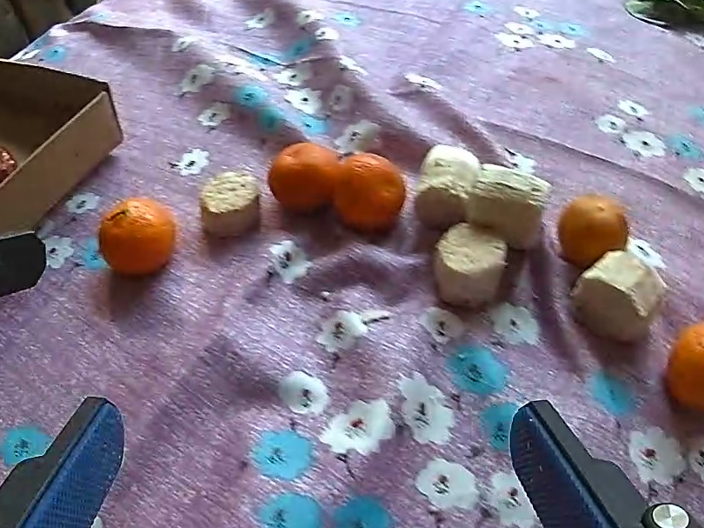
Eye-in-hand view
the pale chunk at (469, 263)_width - 29mm
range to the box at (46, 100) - 324mm
